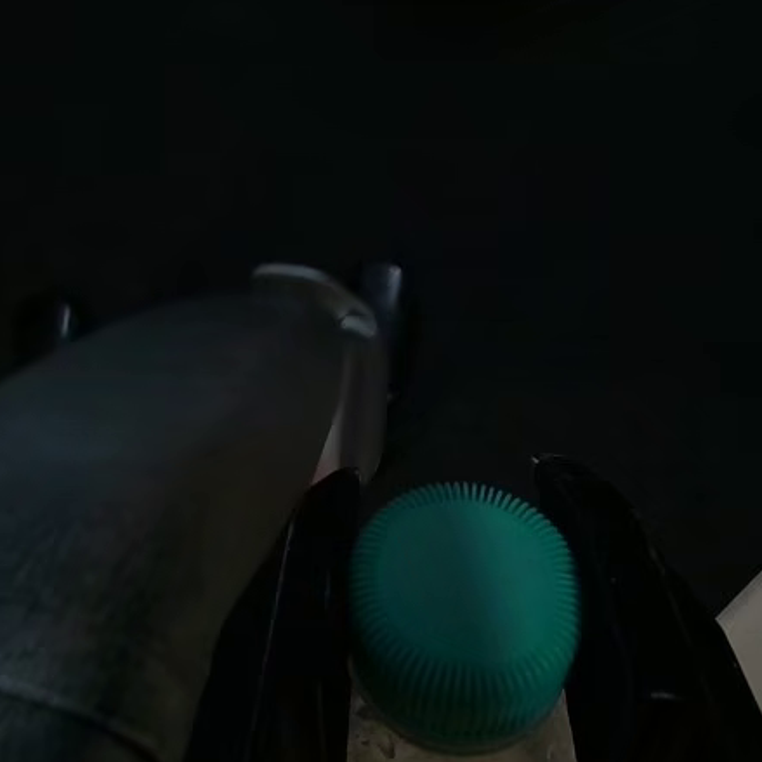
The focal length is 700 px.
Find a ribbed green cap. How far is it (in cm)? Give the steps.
Pixel: (466, 596)
Edges: (465, 485), (465, 752)
Size in the image = 752 − 485 = 267 px
Actual size ≈ 3.0 cm
Depth = focal length × actual size / size in the image = 700 × 3.0 / 267 = 7.9 cm
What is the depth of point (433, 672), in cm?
7.4
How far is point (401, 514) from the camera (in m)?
0.09
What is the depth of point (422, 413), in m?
0.59
